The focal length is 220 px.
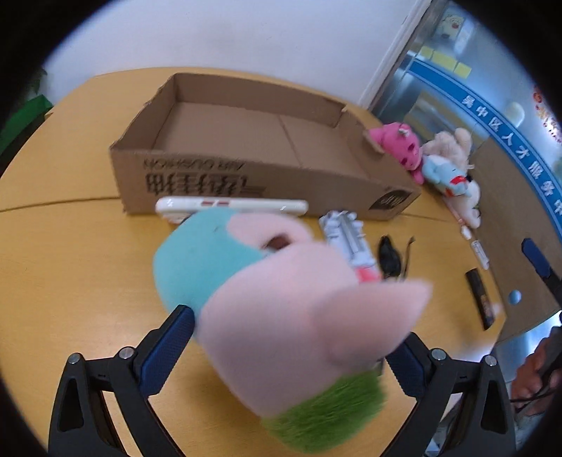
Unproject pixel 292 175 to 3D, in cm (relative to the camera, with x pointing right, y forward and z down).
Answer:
(1.1, 21.1, -6.8)

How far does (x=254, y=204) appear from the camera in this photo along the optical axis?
21.9 cm

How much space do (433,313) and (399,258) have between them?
12.0 centimetres

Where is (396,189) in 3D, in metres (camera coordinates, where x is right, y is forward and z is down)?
(0.166, 0.275, -0.078)

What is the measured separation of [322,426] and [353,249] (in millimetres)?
220

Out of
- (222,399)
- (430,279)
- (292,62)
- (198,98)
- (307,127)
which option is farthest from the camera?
(292,62)

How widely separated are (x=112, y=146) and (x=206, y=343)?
186 millimetres

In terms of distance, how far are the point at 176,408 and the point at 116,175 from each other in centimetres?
21.4

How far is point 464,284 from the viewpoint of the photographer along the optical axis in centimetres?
36.9

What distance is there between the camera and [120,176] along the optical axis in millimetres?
153

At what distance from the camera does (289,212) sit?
244 millimetres

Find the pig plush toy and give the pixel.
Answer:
[281, 302]

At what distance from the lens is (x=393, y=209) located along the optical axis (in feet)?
1.062

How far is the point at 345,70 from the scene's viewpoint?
2.468 ft

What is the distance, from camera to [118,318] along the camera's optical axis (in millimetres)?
149

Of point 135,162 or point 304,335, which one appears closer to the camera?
point 304,335

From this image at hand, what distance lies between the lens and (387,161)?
0.377 meters

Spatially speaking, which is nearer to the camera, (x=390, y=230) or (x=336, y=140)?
(x=390, y=230)
